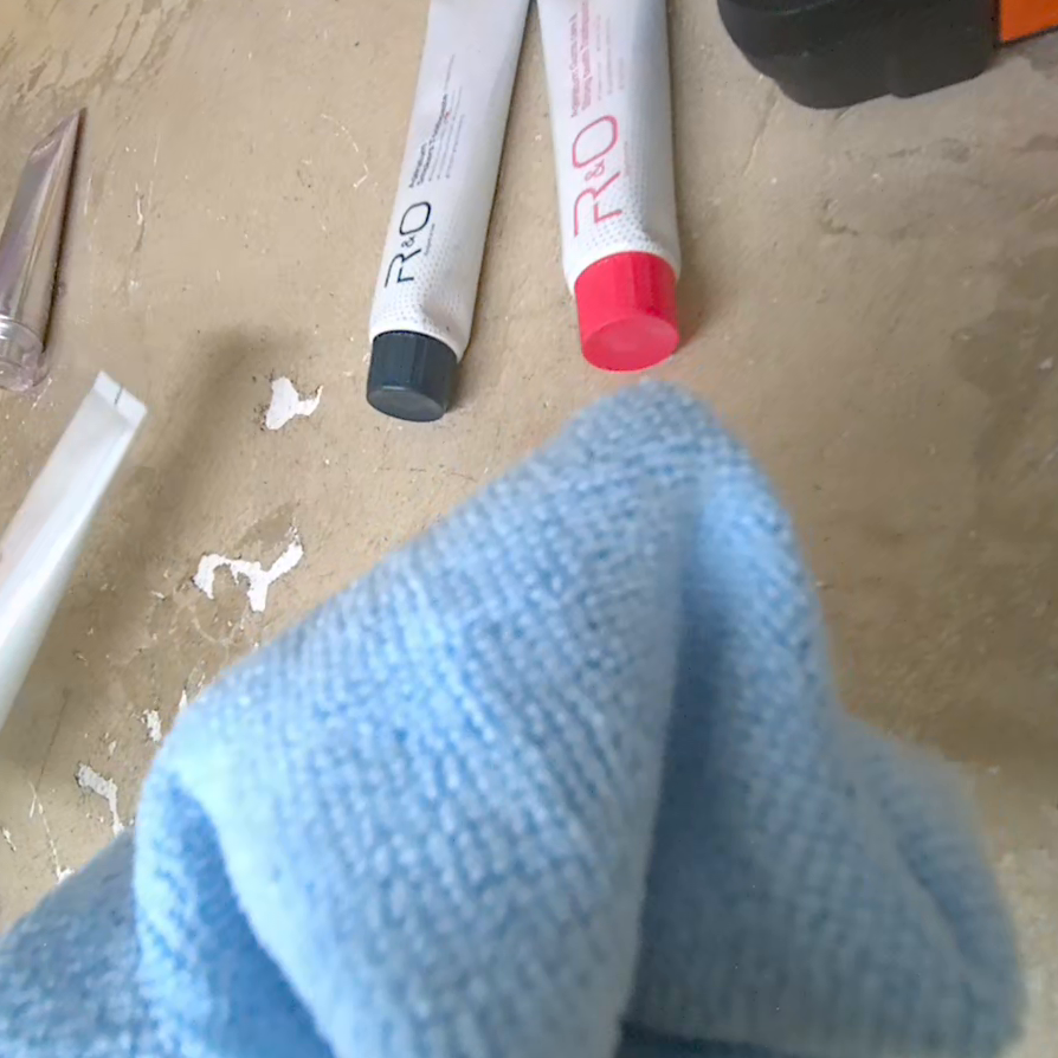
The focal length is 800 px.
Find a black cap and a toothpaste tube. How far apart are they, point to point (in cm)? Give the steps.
Black cap: at (414, 367), depth ~ 25.1 cm
Toothpaste tube: at (604, 52), depth ~ 23.9 cm
Gap in the image plane ~ 10.4 cm
Depth gap = 25.1 - 23.9 = 1.2 cm
Straight-line distance = sqrt(gap in the image plane**2 + depth gap**2) = sqrt(10.4**2 + 1.2**2) = 10.5 cm
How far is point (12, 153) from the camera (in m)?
0.528
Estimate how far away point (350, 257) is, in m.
0.318
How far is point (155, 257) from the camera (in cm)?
40.0
